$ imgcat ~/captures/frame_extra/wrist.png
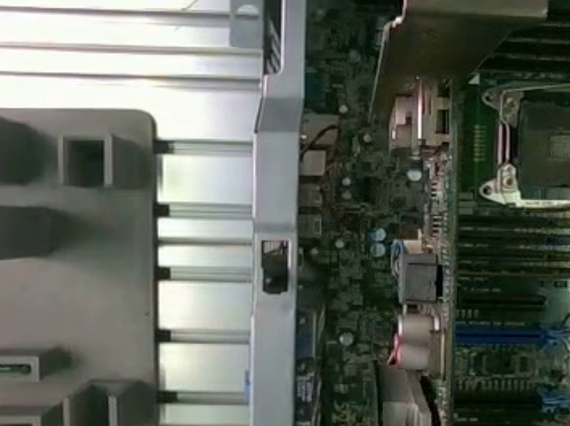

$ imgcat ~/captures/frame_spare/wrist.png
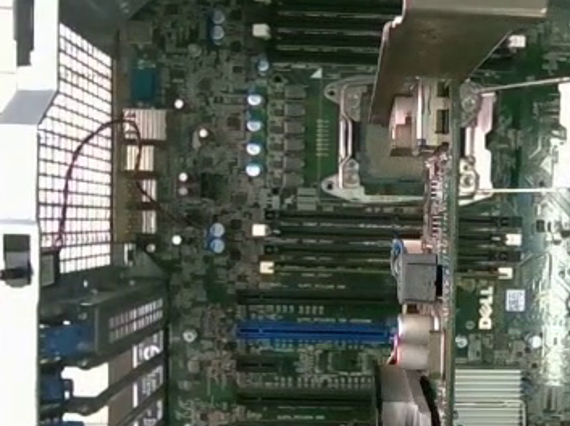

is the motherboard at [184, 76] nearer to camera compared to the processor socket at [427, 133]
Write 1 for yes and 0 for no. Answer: 0
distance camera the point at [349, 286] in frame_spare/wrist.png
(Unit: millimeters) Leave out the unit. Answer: 380
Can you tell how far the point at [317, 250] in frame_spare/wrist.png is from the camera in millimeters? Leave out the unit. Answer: 382
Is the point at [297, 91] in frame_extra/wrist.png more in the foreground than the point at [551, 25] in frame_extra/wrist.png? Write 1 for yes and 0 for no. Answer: 1
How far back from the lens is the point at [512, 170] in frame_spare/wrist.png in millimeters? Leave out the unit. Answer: 371
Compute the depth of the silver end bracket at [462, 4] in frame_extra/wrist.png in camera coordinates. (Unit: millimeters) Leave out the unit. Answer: 105
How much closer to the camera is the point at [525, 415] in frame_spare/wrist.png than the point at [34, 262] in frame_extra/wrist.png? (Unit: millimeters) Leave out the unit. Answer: 55
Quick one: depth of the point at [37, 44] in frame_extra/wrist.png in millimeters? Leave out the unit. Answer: 427
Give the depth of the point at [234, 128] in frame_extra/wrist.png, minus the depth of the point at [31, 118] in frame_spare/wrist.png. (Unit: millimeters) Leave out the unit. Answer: 163
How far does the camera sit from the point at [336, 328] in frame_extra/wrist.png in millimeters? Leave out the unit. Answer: 384
